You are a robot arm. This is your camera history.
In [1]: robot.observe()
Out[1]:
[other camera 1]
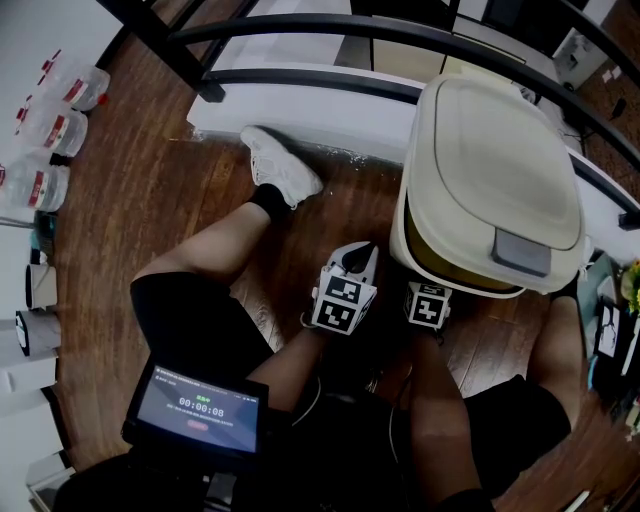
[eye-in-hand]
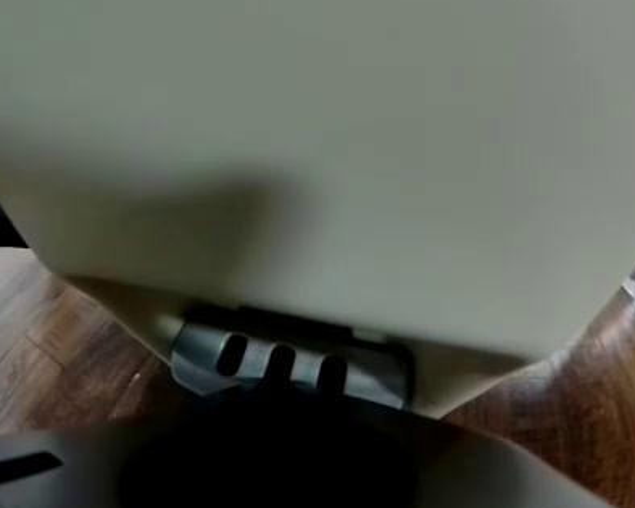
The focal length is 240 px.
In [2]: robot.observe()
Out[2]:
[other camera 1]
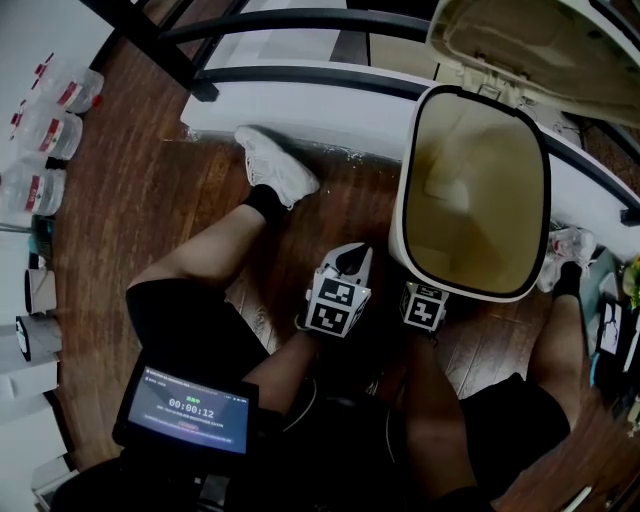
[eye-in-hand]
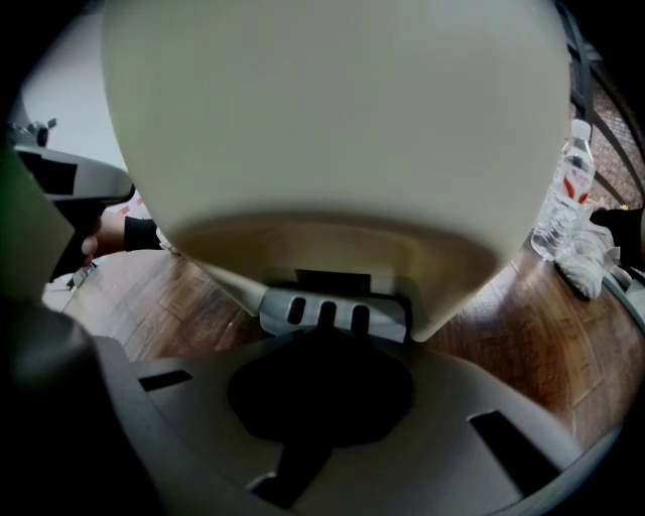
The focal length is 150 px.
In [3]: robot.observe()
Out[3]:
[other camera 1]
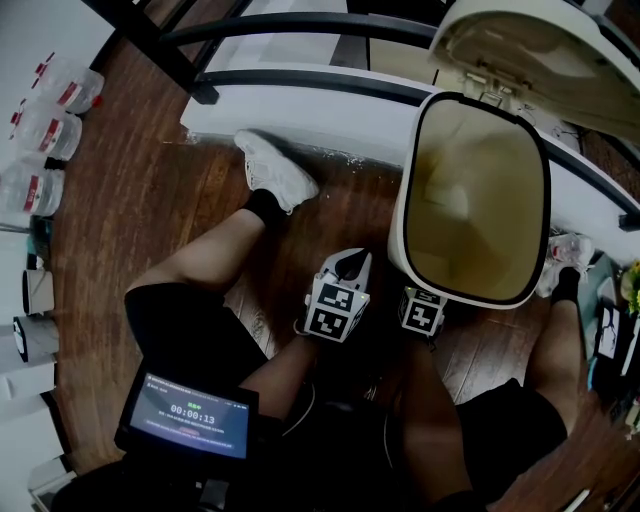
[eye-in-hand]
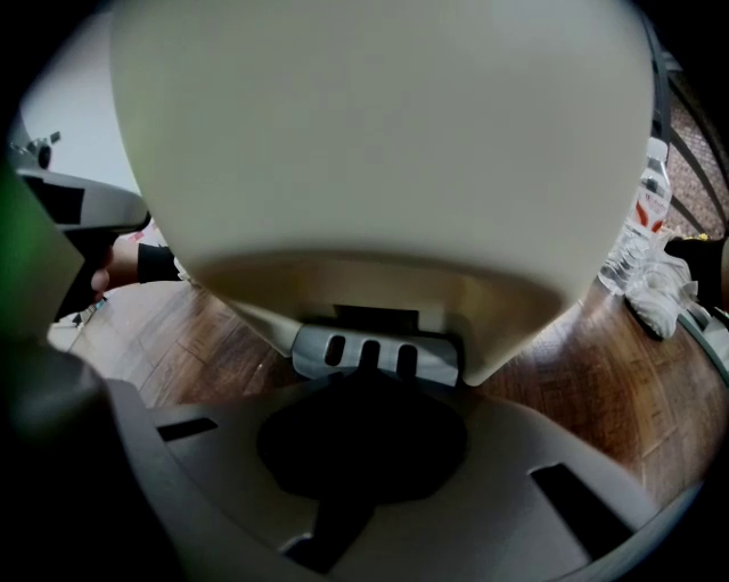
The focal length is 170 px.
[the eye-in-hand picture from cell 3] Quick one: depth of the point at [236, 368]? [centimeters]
13 centimetres
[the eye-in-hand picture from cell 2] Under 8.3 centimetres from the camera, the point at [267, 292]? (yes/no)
No
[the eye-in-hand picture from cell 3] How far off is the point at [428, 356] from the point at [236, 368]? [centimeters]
16 centimetres
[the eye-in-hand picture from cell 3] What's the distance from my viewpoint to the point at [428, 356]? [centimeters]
11 centimetres
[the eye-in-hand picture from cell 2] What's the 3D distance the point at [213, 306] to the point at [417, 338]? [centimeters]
21 centimetres
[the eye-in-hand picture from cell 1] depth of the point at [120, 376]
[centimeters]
12 centimetres
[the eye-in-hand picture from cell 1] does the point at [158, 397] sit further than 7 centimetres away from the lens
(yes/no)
Yes
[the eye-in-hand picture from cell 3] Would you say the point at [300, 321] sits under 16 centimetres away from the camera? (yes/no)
Yes
